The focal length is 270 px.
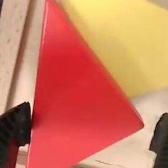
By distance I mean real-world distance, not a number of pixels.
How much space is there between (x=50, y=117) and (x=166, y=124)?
46 mm

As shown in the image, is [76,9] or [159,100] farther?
[159,100]

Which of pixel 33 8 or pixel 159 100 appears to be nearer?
pixel 33 8

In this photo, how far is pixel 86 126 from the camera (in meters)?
0.12

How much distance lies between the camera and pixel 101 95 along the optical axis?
11.0 cm

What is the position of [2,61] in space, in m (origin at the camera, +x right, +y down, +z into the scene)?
(-0.036, -0.010, 0.117)

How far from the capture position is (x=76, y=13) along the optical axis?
11.0 cm

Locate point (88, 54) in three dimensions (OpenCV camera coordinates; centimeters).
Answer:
(0.2, -1.1, 10.4)

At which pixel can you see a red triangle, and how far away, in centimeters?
(75, 99), 11.0 centimeters

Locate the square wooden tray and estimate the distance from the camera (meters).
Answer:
[15, 15], 0.108 meters

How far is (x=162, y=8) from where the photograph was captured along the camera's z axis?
0.371ft

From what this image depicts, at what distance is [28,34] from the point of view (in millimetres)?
116

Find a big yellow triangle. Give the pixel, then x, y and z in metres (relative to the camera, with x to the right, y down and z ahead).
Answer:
(140, 39), at (0.024, -0.019, 0.117)

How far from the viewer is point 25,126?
0.363 ft

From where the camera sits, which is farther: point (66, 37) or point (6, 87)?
point (6, 87)

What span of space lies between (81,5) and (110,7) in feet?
0.04

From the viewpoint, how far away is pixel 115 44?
0.387ft

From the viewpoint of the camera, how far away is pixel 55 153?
0.400 feet
